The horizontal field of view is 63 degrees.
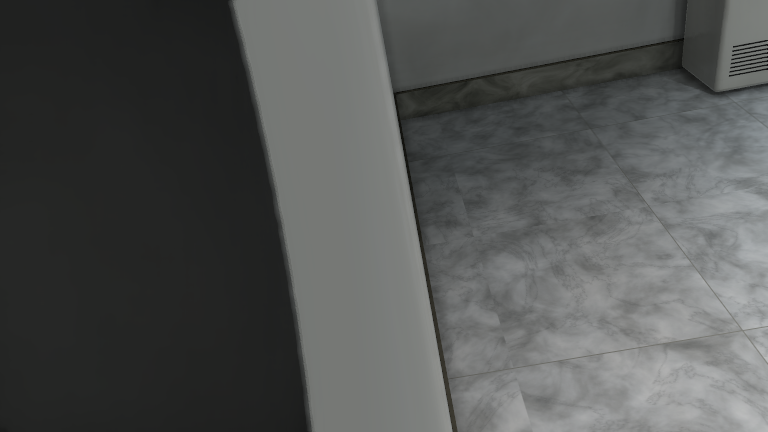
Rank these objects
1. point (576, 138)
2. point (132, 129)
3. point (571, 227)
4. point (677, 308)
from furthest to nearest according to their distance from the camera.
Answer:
point (576, 138), point (571, 227), point (677, 308), point (132, 129)

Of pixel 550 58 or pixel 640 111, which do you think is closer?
pixel 640 111

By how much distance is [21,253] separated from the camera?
16.6cm

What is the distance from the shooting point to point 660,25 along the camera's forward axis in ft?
9.326

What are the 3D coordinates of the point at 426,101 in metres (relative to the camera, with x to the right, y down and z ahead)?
(0.201, -0.542, 2.971)

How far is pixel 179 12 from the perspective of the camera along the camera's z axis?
1.090 feet

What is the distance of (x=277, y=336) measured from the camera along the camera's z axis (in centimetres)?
41.5

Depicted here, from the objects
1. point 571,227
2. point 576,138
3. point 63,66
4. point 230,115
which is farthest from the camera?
point 576,138

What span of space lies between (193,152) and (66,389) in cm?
16.2

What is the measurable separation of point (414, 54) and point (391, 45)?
4.48 inches

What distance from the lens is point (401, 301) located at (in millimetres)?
90

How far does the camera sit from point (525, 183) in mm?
2381

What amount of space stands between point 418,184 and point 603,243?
78.2 cm

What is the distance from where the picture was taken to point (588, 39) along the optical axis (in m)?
2.860

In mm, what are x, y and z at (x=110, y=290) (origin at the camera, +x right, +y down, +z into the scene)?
(-91, 25, 208)

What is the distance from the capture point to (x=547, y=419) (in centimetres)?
151.8

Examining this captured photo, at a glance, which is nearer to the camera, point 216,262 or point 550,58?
point 216,262

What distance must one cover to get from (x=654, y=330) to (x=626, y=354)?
0.119 metres

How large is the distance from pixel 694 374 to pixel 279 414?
4.775 feet

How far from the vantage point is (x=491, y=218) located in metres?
2.234

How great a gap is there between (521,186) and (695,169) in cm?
61.6

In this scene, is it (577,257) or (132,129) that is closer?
(132,129)

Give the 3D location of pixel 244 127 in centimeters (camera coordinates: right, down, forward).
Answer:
(-9.5, -6.0, 42.7)
